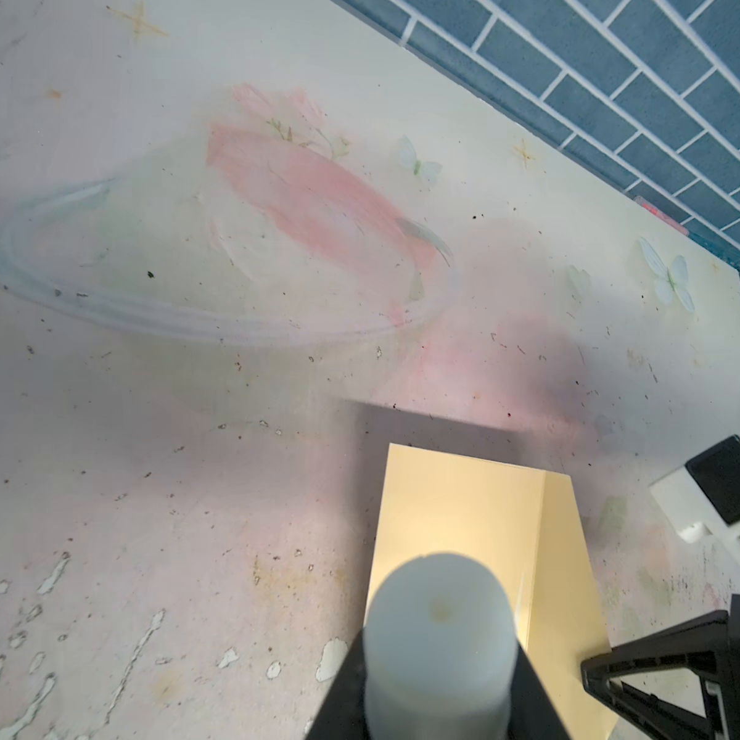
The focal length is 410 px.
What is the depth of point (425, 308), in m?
0.32
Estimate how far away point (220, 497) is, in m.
0.22
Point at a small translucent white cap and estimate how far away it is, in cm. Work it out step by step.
Location: (433, 597)
Endpoints: (364, 646), (517, 646)
Span in the image = 517 - 364 = 153 px
Real span ≈ 2.4 cm
Depth = focal length * real span / span in the image = 410 * 2.4 / 153 = 6.4 cm
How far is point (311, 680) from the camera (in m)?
0.22
